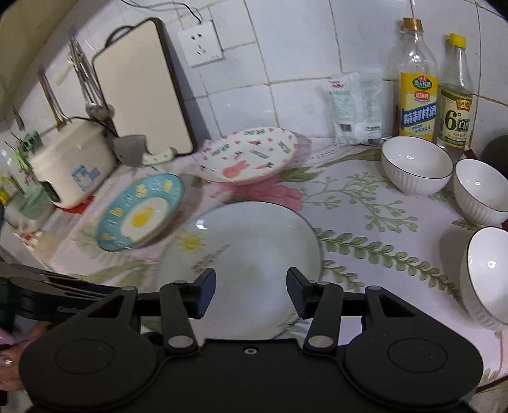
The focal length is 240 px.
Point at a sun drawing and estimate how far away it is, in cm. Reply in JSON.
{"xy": [190, 242], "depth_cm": 30.3}
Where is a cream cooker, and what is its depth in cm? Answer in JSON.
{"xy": [70, 159], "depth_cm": 48.7}
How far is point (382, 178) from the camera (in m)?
0.338
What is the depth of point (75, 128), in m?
0.485
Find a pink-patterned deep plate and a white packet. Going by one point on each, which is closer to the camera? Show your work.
Pink-patterned deep plate: at (250, 156), depth: about 46.3 cm
White packet: at (352, 108), depth: about 36.4 cm
Compare the depths: 36.4 < 46.3
Answer: white packet
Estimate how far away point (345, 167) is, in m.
0.377
